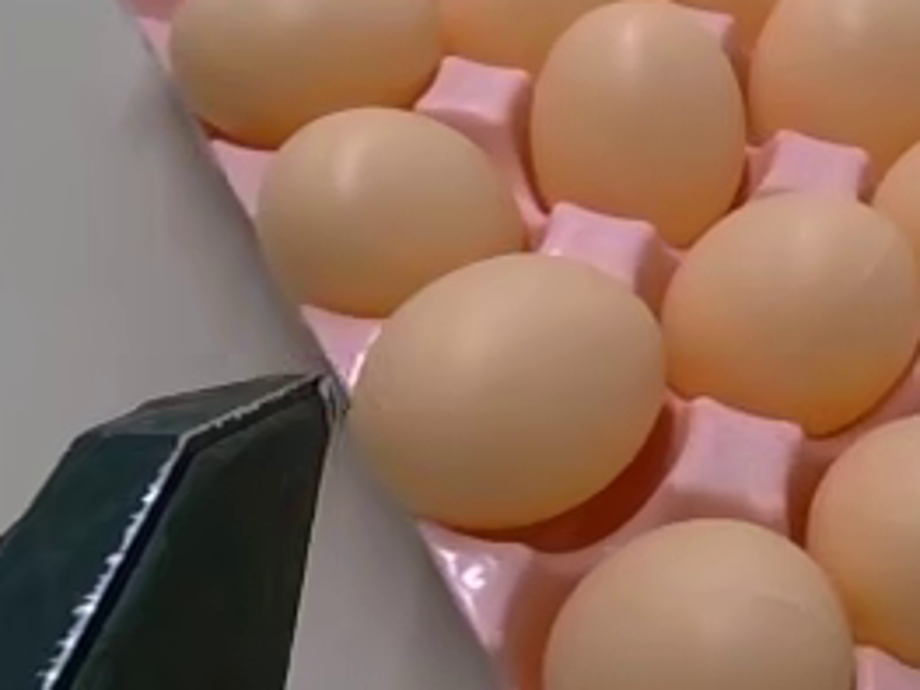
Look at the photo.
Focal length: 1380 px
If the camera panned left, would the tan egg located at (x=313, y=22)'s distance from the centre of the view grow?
no
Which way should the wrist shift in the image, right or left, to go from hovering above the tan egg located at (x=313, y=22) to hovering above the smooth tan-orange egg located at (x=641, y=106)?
right
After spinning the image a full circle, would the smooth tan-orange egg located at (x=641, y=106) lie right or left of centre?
right
